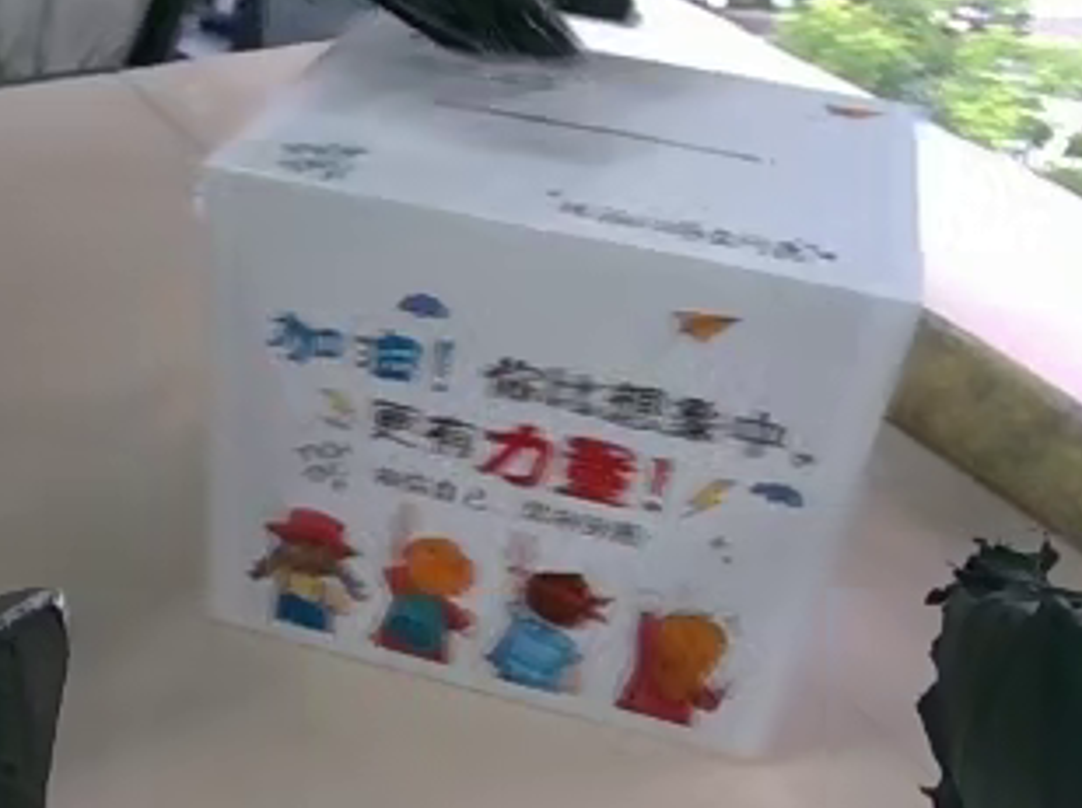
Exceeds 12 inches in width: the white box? No
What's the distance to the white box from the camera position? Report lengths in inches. 12.4 inches
